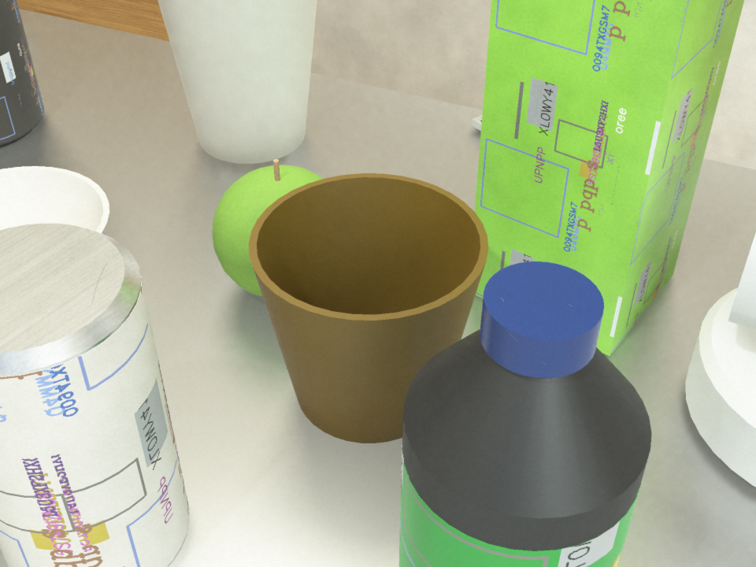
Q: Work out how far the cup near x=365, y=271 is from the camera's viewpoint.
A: 415 mm
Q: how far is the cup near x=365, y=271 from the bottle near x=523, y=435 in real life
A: 185 mm
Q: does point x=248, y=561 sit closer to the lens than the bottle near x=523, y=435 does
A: nope
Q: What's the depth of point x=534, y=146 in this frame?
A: 389 mm
